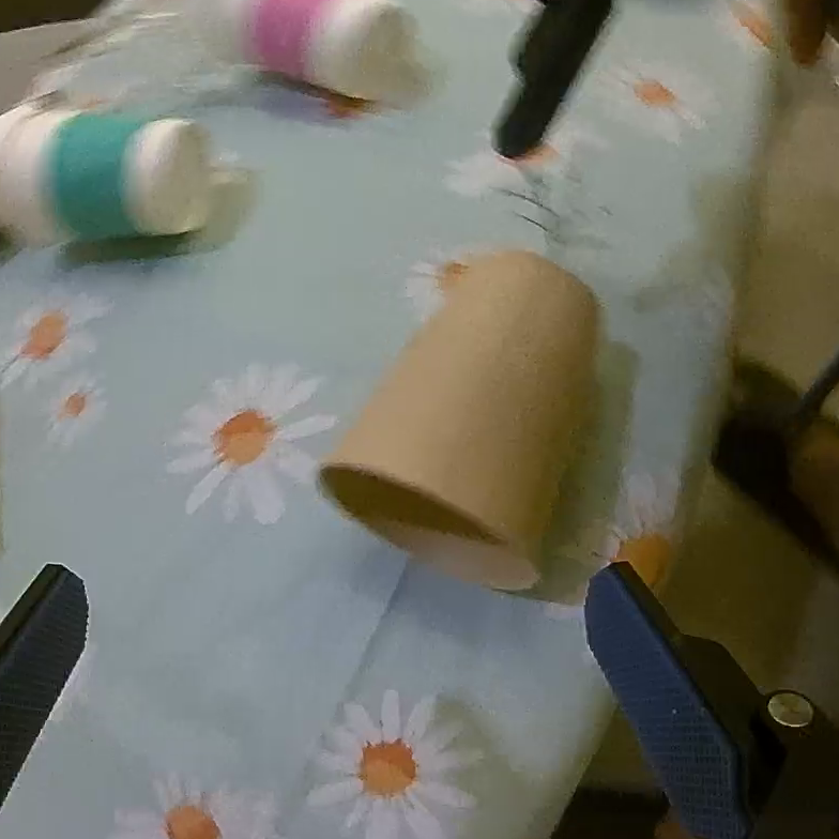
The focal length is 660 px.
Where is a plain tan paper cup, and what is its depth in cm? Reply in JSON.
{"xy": [458, 451], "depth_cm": 15.8}
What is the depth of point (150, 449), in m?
0.26
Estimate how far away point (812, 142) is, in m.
0.70
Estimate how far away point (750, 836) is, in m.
0.05
